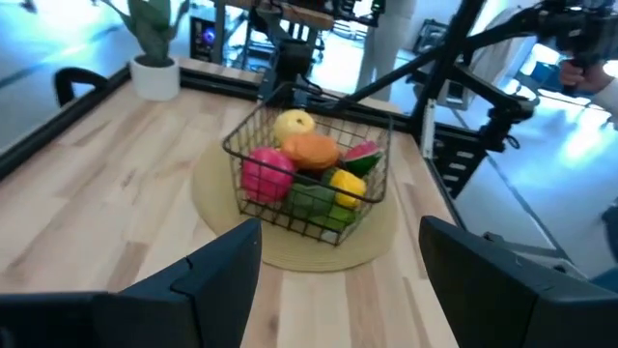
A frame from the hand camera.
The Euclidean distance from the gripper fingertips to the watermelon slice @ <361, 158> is 0.410m.
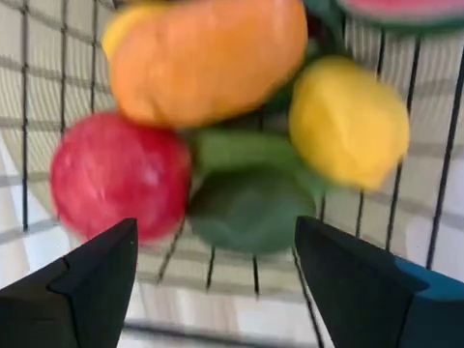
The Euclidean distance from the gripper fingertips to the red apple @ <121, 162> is 0.065m.
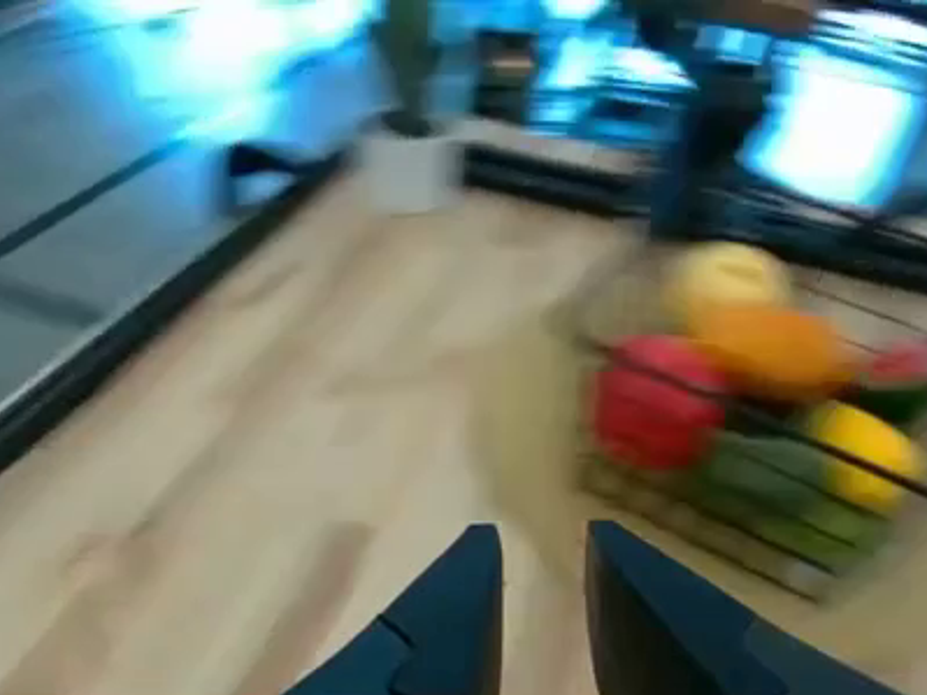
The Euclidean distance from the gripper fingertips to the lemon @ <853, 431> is 0.391m.
